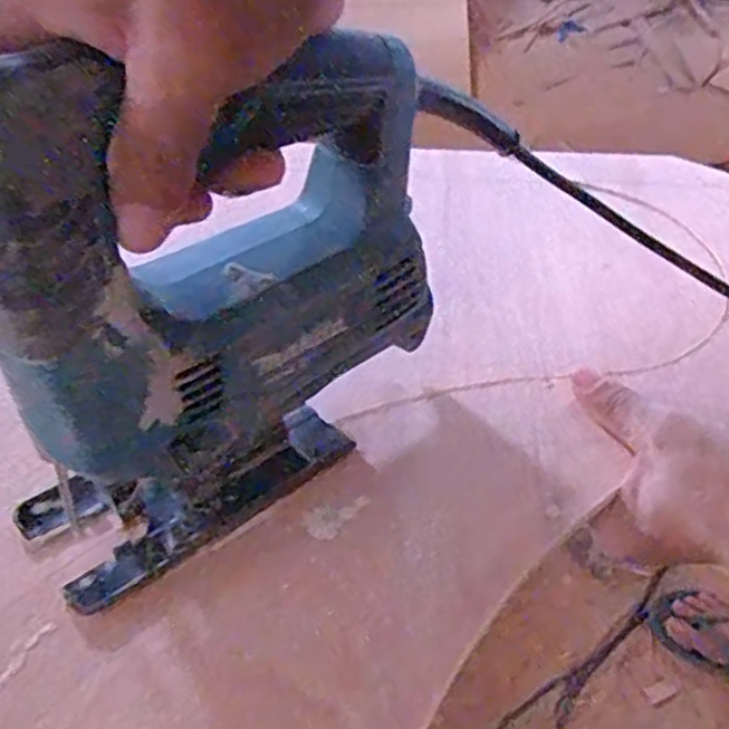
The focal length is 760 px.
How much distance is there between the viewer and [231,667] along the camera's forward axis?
29.8cm

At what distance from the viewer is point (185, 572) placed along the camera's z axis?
32.5 cm

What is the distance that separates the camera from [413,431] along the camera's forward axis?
1.269ft

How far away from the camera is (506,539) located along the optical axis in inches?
13.29

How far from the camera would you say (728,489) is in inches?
12.80

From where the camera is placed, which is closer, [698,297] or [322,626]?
[322,626]

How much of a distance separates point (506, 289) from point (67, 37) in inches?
12.62

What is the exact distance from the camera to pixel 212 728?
281mm

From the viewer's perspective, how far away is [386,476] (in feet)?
1.196

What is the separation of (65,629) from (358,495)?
130 mm

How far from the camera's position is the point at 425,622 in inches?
12.22

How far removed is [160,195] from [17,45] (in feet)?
0.186

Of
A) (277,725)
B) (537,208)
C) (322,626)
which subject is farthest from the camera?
(537,208)

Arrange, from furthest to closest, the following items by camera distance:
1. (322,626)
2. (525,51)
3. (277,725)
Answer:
(525,51) → (322,626) → (277,725)

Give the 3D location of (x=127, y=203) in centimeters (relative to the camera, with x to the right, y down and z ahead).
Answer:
(-7.3, -5.0, 23.7)

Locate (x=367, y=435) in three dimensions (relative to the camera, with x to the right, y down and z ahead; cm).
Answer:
(0.2, 3.6, 38.2)

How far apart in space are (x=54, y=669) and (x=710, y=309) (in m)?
0.397

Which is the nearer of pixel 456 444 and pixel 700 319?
pixel 456 444

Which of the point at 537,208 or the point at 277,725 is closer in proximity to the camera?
the point at 277,725

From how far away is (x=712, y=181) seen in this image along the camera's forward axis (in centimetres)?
58.3

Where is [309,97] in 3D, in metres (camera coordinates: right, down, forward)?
(-0.020, -0.100, 0.281)

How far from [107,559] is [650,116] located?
2.110m

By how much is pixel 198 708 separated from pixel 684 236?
17.23 inches
